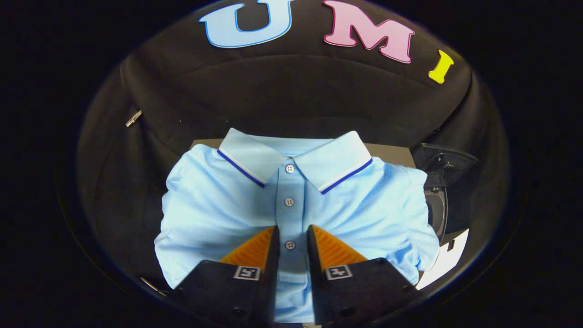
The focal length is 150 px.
Out of the surface at <294, 175> and the surface at <351, 220>, which one is the farther away?
(a) the surface at <294, 175>
(b) the surface at <351, 220>
(a)
From where this photo was taken, how far away is the surface at <394, 260>?
(a) 267 millimetres
(b) 126 millimetres
(b)
Using depth, how far is the surface at <294, 175> from the light blue polo shirt at <218, 214>?
(a) 210 millimetres
(b) 111 millimetres
(b)
